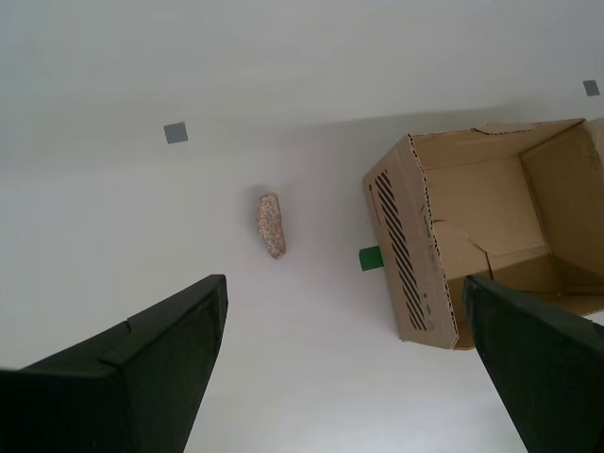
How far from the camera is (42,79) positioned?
1.316 feet

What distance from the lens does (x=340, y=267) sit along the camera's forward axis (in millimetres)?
429

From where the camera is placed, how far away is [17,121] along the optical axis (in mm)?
389

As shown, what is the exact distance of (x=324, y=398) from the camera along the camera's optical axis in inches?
15.69

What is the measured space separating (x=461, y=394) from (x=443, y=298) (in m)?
0.195

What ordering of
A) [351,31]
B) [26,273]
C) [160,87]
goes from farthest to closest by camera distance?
[351,31]
[160,87]
[26,273]

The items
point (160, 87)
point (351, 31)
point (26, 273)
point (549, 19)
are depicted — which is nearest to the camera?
point (26, 273)

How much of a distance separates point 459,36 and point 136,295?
1.745 ft

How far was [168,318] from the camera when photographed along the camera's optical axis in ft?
0.245

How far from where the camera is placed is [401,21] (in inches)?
19.78

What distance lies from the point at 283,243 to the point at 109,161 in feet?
0.680

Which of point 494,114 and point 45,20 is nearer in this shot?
point 45,20

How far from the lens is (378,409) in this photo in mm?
408

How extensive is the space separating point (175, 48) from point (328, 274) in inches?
12.59

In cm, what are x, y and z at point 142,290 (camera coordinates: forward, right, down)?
(38.3, -17.2, 6.5)

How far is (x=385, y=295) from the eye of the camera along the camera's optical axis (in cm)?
43.3

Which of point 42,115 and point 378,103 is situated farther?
point 378,103

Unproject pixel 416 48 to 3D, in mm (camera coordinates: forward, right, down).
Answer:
(499, 145, -242)

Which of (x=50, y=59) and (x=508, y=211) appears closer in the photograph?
(x=50, y=59)

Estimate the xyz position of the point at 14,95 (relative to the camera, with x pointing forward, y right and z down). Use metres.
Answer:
(0.393, -0.313, -0.140)

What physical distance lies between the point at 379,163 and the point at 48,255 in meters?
0.354

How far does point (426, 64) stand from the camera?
49.8 cm

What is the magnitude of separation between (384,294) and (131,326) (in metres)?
0.387
